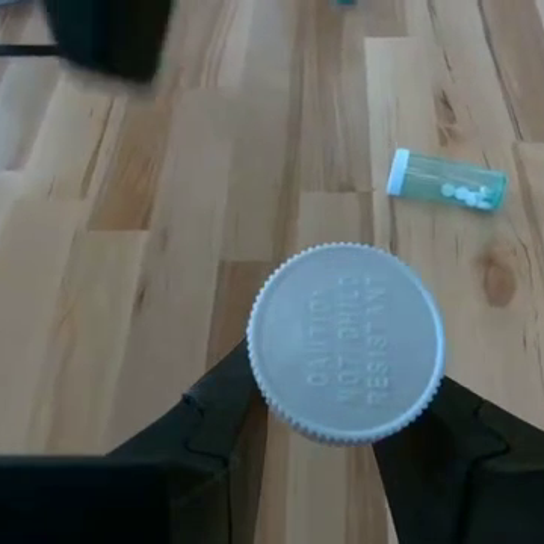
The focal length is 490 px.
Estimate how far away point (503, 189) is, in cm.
27.7
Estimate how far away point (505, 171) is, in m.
0.298
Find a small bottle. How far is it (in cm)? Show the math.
Location: (429, 179)
Edge pixels: (392, 171), (504, 197)
Size in pixels = sqrt((504 - 392)^2 + (197 - 171)^2) = 115 px
Actual size: about 6.5 cm
Distance from the camera = focal length * actual size / size in pixels = 490 * 6.5 / 115 = 27.7 cm
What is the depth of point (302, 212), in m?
0.290
